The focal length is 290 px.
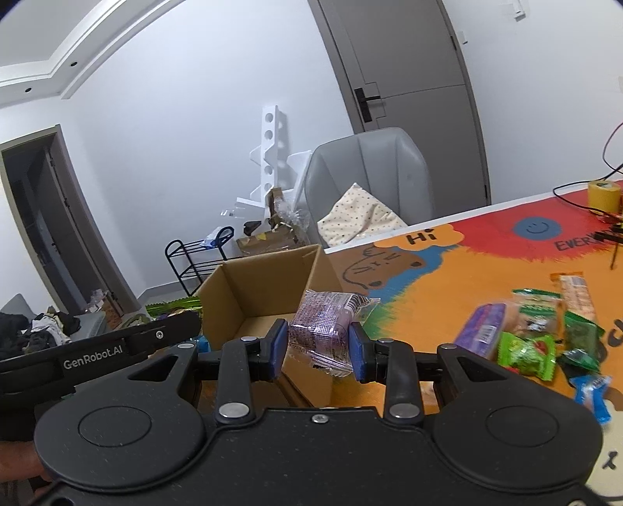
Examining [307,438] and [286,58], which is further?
[286,58]

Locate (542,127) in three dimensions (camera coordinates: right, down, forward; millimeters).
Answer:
(1013, -586, 934)

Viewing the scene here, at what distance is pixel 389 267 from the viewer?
46.1 cm

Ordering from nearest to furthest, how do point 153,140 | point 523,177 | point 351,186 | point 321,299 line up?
point 321,299
point 351,186
point 523,177
point 153,140

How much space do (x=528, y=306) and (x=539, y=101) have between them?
4.025 ft

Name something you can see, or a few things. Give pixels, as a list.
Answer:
- clear purple snack pack (323,331)

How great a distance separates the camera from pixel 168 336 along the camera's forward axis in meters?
0.141

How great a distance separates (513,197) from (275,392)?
6.055ft

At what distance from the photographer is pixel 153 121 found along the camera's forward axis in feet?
5.998

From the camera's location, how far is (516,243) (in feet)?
1.286

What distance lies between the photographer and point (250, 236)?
1.884 meters

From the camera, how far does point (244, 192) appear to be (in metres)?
2.044

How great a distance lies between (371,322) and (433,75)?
1.881 m

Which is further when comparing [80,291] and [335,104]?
[80,291]

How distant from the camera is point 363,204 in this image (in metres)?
1.057

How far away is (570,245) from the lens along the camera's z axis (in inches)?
12.92

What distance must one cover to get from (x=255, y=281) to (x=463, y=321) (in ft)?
0.917

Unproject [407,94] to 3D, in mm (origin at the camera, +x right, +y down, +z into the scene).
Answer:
(579, -1068, 1640)
